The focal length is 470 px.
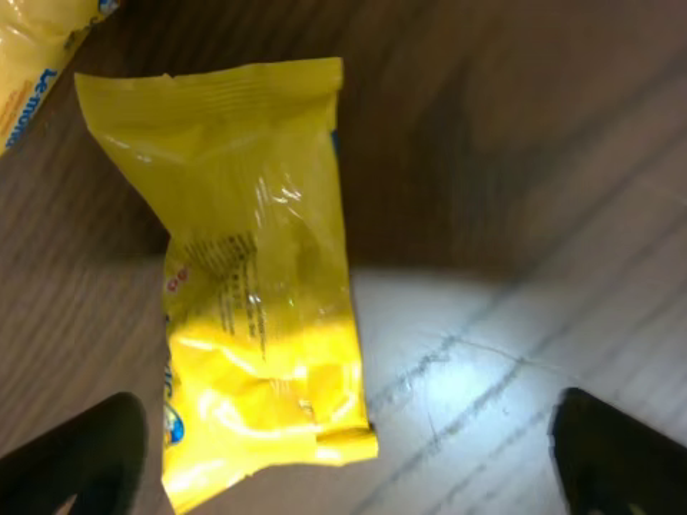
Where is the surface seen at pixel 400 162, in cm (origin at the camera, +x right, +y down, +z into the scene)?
(1.6, -2.7, 13.4)

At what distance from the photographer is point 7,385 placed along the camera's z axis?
6.43 inches

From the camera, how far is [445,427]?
0.496ft

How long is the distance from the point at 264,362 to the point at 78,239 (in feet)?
0.247

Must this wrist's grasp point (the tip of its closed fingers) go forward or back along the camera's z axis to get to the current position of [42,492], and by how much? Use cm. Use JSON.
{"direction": "back", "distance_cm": 3.0}

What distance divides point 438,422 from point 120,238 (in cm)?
11.8

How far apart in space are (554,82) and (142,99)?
10.7 cm

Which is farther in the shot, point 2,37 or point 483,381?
point 483,381

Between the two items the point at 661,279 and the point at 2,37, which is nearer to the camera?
the point at 2,37

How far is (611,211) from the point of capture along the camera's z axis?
5.17 inches

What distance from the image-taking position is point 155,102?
11.3cm

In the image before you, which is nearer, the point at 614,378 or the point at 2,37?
the point at 2,37

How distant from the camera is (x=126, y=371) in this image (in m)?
0.158

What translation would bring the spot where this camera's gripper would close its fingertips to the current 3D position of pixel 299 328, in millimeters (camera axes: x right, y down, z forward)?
(-12, -16, 29)

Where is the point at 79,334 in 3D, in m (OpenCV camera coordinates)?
(-0.089, 0.026, 0.156)

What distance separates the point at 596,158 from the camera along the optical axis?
0.421ft

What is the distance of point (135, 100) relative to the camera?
0.112m

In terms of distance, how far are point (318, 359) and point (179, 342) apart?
1.47 inches

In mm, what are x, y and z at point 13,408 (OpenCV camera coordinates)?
(-118, 54, 165)

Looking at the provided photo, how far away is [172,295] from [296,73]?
0.220ft

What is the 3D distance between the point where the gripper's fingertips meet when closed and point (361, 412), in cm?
4.8

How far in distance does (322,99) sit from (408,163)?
31 millimetres

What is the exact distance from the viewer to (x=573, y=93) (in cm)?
12.5

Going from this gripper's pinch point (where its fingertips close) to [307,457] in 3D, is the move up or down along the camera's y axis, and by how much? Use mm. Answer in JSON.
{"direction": "down", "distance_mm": 24}

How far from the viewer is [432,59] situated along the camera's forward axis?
0.127 metres
